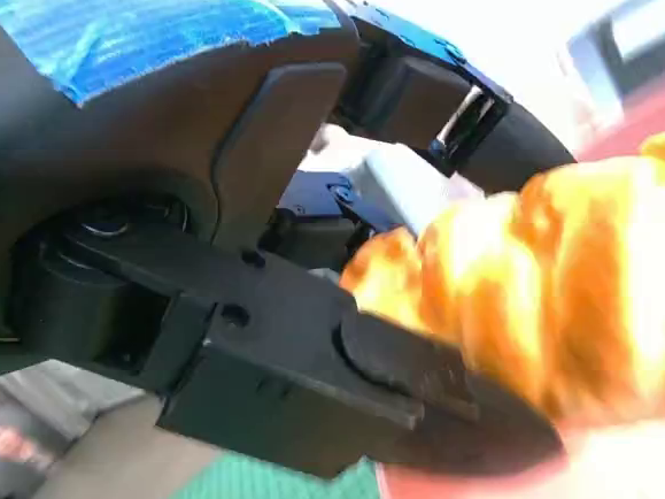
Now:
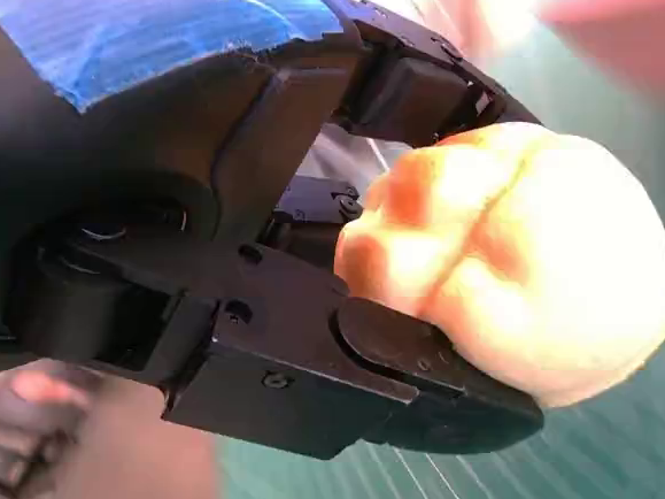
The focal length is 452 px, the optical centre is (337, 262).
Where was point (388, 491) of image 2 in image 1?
out of view
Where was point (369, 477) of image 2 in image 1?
out of view
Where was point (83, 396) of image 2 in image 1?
[48, 459]
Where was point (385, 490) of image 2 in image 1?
out of view
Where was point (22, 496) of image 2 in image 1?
out of view
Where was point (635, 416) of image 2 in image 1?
out of view
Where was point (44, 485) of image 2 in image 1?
out of view
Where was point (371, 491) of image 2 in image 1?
out of view
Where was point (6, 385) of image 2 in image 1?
out of view
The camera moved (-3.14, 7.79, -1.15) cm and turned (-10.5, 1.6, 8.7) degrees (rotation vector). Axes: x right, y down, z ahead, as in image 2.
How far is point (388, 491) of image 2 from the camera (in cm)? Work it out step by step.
Same point in image 1: out of view, so can't triangulate
Depth ≈ 18.5 cm
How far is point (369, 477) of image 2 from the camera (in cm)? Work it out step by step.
Same point in image 1: out of view, so can't triangulate
Depth ≈ 19.6 cm
